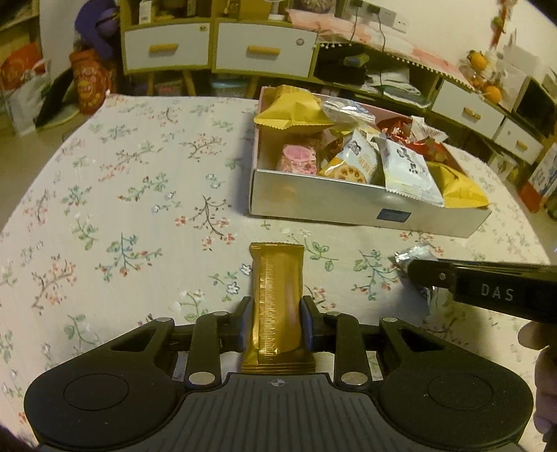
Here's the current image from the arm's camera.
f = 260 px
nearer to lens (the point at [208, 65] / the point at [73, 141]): point at [73, 141]
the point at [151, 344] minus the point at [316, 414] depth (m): 0.024
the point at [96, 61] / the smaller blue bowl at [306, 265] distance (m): not in the image
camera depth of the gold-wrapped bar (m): 0.150
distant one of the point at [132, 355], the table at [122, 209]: table at [122, 209]
